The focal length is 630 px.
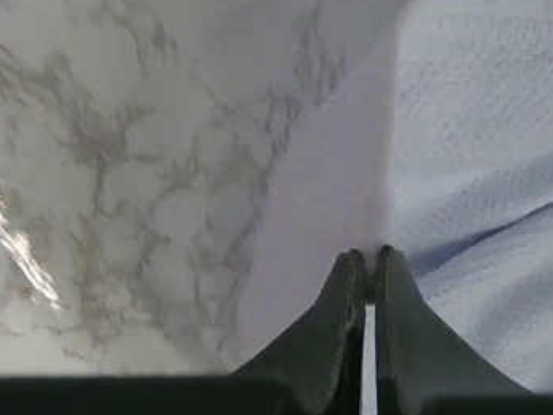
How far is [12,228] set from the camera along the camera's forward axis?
246 millimetres

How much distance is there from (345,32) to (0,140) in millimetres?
137

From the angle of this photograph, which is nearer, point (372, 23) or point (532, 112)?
point (532, 112)

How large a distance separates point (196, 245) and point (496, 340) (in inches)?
6.30

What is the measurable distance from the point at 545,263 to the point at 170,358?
19.2cm

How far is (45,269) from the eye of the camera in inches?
9.99

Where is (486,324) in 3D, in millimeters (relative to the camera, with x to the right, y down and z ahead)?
(106, 60, 308)

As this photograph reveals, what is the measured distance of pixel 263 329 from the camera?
266 mm

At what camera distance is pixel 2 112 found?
0.768 ft

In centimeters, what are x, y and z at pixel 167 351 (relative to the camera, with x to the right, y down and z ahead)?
(-4.5, 6.1, 27.8)

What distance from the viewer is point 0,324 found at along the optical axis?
0.834 ft

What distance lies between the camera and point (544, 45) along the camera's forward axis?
207 mm

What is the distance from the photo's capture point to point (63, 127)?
9.48 inches

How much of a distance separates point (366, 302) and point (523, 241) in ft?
0.73

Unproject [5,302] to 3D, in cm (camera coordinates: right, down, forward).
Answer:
(-9.9, 3.5, 25.3)

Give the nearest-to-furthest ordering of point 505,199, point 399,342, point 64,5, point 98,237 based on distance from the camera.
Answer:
1. point 399,342
2. point 64,5
3. point 98,237
4. point 505,199

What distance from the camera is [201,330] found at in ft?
0.92

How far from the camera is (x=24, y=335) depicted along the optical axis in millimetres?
258

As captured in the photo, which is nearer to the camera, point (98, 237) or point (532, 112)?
point (532, 112)

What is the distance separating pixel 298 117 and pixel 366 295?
0.16 metres

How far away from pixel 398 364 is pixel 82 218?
19.3cm

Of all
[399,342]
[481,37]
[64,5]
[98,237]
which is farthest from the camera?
[98,237]
